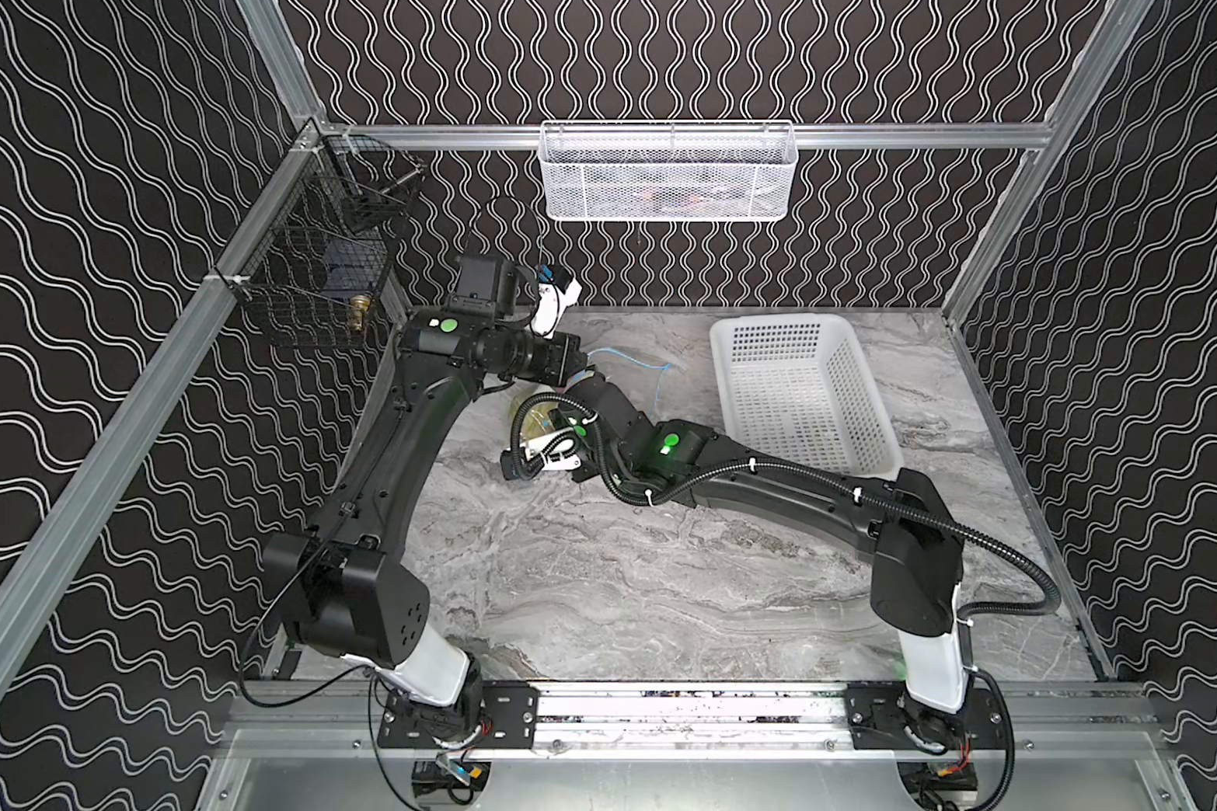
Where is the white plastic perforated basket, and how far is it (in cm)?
(798, 389), 109.6 cm
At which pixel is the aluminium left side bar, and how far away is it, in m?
(190, 326), 0.666 m
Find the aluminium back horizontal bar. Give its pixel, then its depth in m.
(332, 134), 0.925 m
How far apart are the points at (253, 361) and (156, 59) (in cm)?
37.1
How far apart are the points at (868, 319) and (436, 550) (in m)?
0.938
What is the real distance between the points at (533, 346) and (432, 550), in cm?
43.4
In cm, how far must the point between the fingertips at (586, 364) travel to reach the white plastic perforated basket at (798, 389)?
47.9
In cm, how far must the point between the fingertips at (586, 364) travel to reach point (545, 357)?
11.0
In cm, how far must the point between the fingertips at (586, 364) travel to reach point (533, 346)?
12.9
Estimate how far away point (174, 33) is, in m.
0.668
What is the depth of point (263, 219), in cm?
79.0
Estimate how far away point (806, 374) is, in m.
1.113
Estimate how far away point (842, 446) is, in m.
1.016
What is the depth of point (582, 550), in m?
0.906
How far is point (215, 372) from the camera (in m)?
0.739
